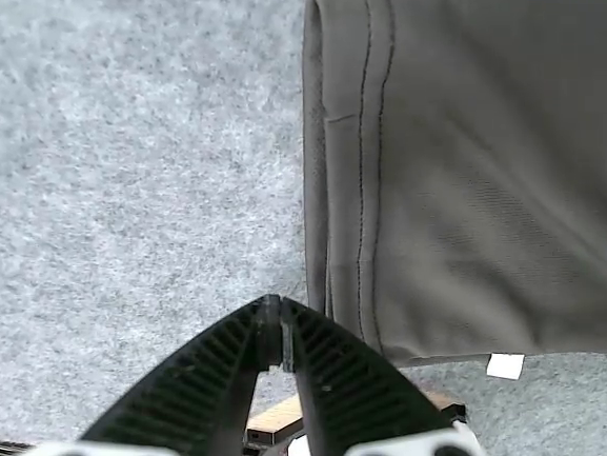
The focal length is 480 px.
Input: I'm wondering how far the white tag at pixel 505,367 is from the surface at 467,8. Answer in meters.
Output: approximately 0.165m
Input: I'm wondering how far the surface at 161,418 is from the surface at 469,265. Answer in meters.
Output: approximately 0.142m
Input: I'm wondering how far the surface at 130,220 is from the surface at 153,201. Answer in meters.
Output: approximately 0.012m
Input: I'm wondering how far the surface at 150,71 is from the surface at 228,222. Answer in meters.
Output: approximately 0.059m
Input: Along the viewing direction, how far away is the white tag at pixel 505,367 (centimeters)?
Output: approximately 23.0cm
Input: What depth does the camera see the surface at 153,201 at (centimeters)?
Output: approximately 17.0cm
